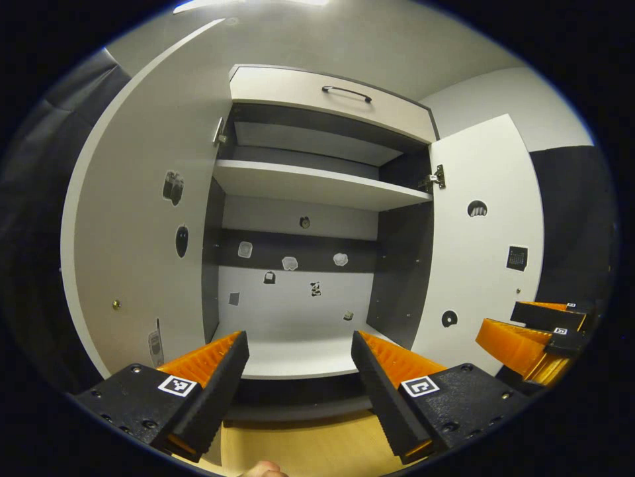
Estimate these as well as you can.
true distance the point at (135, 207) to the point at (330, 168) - 616 millimeters
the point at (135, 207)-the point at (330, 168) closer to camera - the point at (135, 207)
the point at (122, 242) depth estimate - 97 millimeters
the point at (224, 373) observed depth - 84 millimeters
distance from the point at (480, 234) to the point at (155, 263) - 481 millimeters
